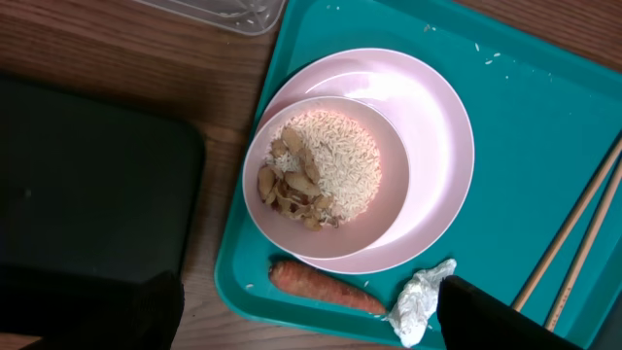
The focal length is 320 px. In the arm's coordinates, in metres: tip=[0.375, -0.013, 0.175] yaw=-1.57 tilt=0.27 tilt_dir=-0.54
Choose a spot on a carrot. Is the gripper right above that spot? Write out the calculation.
Carrot: at (296, 278)
Where the gripper would land: (283, 178)
Gap right in the picture ≈ 0.010 m
Gap up in the picture ≈ -0.088 m
Picture right, in the arm's axes = (cos(yaw), sin(yaw)) = (cos(-1.57), sin(-1.57)) = (0.001, -1.000)
Picture up, in the arm's axes = (-sin(yaw), cos(yaw)) = (1.000, 0.001)
Move = gap right × picture right + gap up × picture up = 0.010 × (0.001, -1.000) + (-0.088) × (1.000, 0.001) = (-0.088, -0.010) m
Goal = tip + move = (0.375, -0.013) + (-0.088, -0.010) = (0.287, -0.023) m
Distance to move = √((-0.088)² + (-0.010)²) = 0.089 m
Lined up (within 0.02 m)? 0.089 ≥ 0.02, so no
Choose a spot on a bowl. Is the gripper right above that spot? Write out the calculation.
Bowl: at (331, 243)
Where the gripper would land: (283, 178)
Gap right in the picture ≈ 0.037 m
Gap up in the picture ≈ -0.053 m
Picture right, in the arm's axes = (cos(yaw), sin(yaw)) = (cos(-1.57), sin(-1.57)) = (0.001, -1.000)
Picture up, in the arm's axes = (-sin(yaw), cos(yaw)) = (1.000, 0.001)
Move = gap right × picture right + gap up × picture up = 0.037 × (0.001, -1.000) + (-0.053) × (1.000, 0.001) = (-0.053, -0.037) m
Goal = tip + move = (0.375, -0.013) + (-0.053, -0.037) = (0.322, -0.050) m
Distance to move = √((-0.053)² + (-0.037)²) = 0.065 m
Lined up (within 0.02 m)? 0.065 ≥ 0.02, so no
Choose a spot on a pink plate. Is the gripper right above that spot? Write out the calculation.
Pink plate: at (374, 76)
Where the gripper would land: (283, 178)
Gap right in the picture ≈ 0.075 m
Gap up in the picture ≈ 0.077 m
Picture right, in the arm's axes = (cos(yaw), sin(yaw)) = (cos(-1.57), sin(-1.57)) = (0.001, -1.000)
Picture up, in the arm's axes = (-sin(yaw), cos(yaw)) = (1.000, 0.001)
Move = gap right × picture right + gap up × picture up = 0.075 × (0.001, -1.000) + 0.077 × (1.000, 0.001) = (0.077, -0.075) m
Goal = tip + move = (0.375, -0.013) + (0.077, -0.075) = (0.452, -0.088) m
Distance to move = √(0.077² + (-0.075)²) = 0.107 m
Lined up (within 0.02 m)? 0.107 ≥ 0.02, so no
